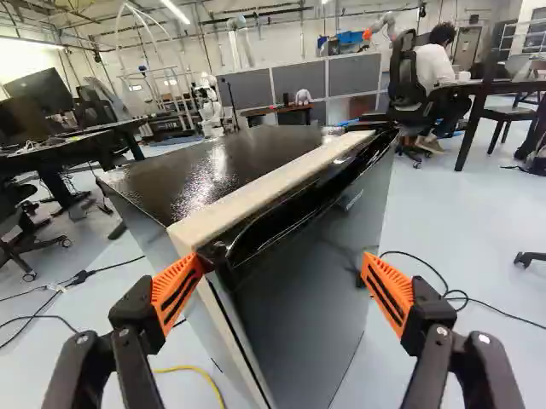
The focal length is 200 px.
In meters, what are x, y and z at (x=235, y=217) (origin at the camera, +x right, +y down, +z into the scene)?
(-0.045, 0.005, 0.197)

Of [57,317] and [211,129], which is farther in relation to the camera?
[211,129]

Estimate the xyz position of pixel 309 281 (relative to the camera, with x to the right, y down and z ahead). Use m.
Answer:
(0.037, 0.094, 0.278)

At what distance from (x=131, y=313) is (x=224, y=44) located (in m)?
8.286

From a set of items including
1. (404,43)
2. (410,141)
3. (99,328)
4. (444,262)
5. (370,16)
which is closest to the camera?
(99,328)

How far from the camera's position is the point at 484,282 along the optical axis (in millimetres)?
970

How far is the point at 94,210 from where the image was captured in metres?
2.197

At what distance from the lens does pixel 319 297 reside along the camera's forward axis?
325 mm

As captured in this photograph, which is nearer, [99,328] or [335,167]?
[335,167]

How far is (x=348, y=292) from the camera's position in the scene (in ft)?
1.483

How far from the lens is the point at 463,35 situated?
6.336 meters

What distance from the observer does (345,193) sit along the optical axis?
288mm

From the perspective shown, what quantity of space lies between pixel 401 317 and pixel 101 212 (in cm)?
282.8

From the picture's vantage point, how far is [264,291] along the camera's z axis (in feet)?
0.674

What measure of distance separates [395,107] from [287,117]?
163.1 cm

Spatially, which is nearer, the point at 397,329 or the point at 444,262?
the point at 397,329

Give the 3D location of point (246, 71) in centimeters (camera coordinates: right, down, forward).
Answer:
(-51.2, -206.7, 295.6)

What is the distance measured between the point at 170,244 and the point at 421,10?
32.232ft

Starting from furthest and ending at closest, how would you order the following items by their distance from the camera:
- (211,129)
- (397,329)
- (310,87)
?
(310,87) → (211,129) → (397,329)

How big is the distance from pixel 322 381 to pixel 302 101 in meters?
3.124

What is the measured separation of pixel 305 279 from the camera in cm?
26.7

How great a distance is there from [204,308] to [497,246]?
1600mm

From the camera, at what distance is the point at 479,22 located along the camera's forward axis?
5874mm
